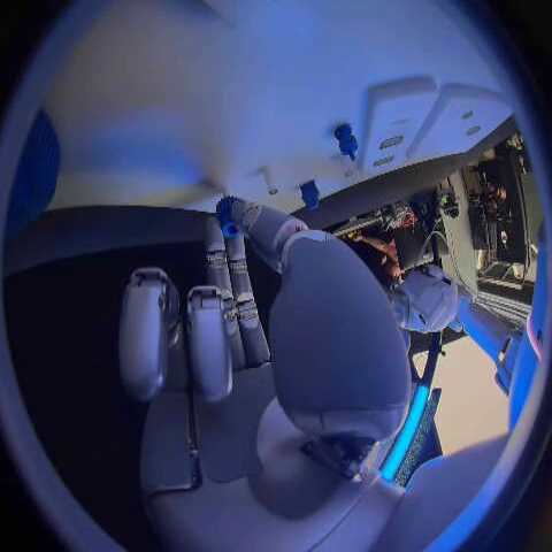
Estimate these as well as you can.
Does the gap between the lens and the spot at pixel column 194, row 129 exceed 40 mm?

yes

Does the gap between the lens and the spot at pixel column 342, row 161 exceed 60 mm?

yes

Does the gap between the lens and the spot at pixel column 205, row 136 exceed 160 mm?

no

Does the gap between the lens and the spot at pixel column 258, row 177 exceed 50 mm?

yes

